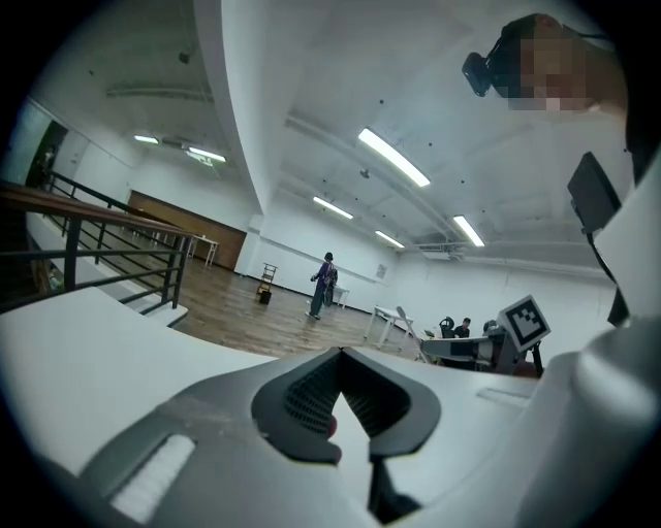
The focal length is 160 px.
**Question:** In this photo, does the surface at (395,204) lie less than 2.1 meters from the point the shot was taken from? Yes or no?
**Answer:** No.

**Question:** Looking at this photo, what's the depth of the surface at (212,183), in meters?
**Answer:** 3.995 meters.

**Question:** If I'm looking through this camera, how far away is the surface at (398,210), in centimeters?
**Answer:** 416.9 centimeters.

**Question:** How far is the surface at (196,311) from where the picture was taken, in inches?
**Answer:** 64.9 inches.

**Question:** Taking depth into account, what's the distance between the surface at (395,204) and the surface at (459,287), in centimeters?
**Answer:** 308.9 centimeters.

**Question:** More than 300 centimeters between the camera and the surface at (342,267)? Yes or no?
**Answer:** Yes.

